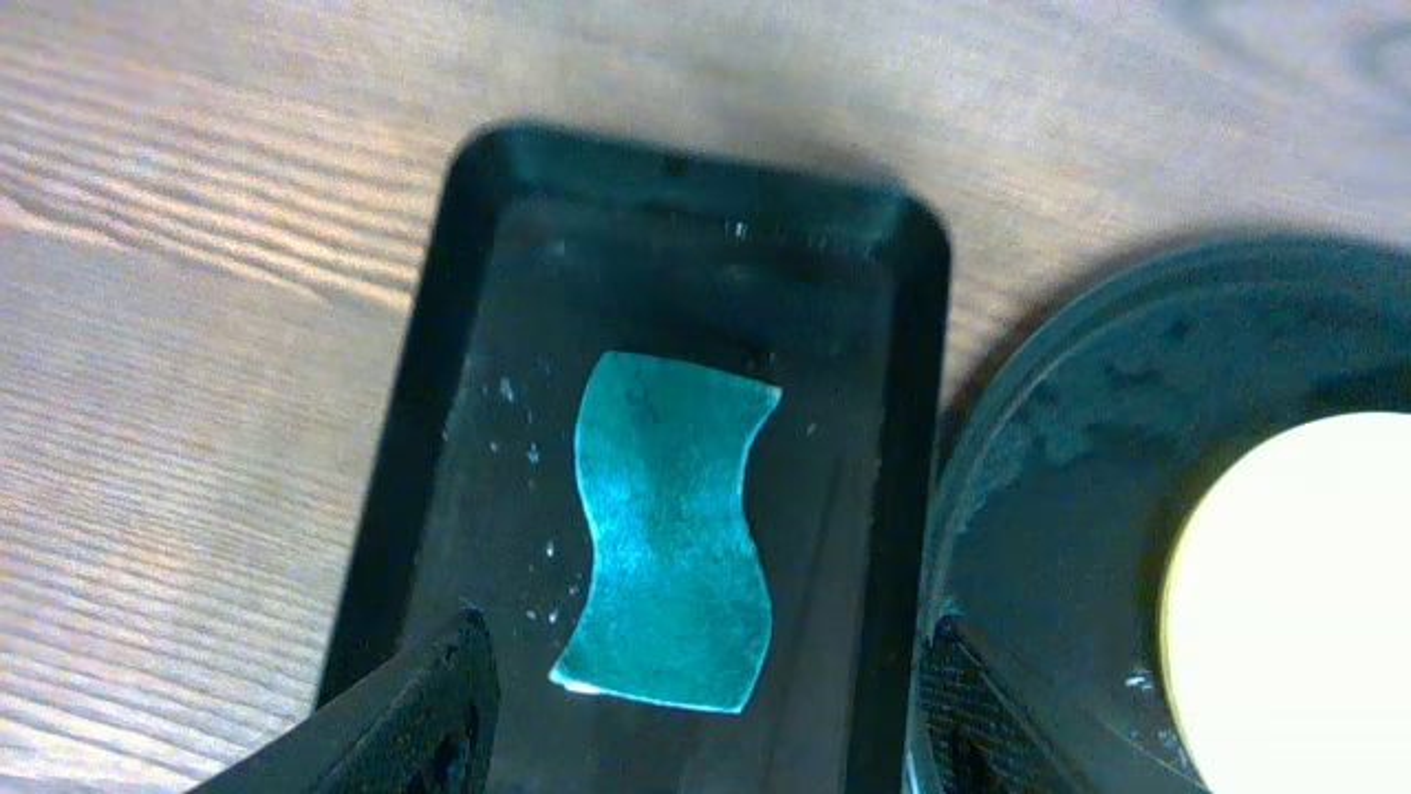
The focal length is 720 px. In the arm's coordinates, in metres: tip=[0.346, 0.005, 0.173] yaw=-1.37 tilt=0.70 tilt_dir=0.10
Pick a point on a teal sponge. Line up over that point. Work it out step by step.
Teal sponge: at (669, 530)
Going straight down, the gripper lands at: (668, 602)
Error right in the picture: about 0.000 m
Error up in the picture: about 0.024 m
Picture right, in the arm's axes = (cos(yaw), sin(yaw)) = (cos(-1.37), sin(-1.37)) = (0.199, -0.980)
Picture up, in the arm's axes = (-sin(yaw), cos(yaw)) = (0.980, 0.199)
Move = error right * picture right + error up * picture up = 0.000 * (0.199, -0.980) + 0.024 * (0.980, 0.199) = (0.024, 0.005) m
Goal = tip + move = (0.346, 0.005) + (0.024, 0.005) = (0.370, 0.010) m
Length of the move = sqrt(0.024^2 + 0.005^2) = 0.025 m
Lined up to begin with (within 0.02 m)? 0.025 >= 0.02, so no
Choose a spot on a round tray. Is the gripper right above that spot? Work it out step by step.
Round tray: at (1059, 442)
Going straight down, the gripper lands at: (668, 602)
Error right in the picture: about 0.158 m
Error up in the picture: about 0.063 m
Picture right, in the arm's axes = (cos(yaw), sin(yaw)) = (cos(-1.37), sin(-1.37)) = (0.199, -0.980)
Picture up, in the arm's axes = (-sin(yaw), cos(yaw)) = (0.980, 0.199)
Move = error right * picture right + error up * picture up = 0.158 * (0.199, -0.980) + 0.063 * (0.980, 0.199) = (0.093, -0.142) m
Goal = tip + move = (0.346, 0.005) + (0.093, -0.142) = (0.439, -0.137) m
Length of the move = sqrt(0.093^2 + (-0.142)^2) = 0.170 m
Lined up (within 0.02 m)? 0.170 >= 0.02, so no
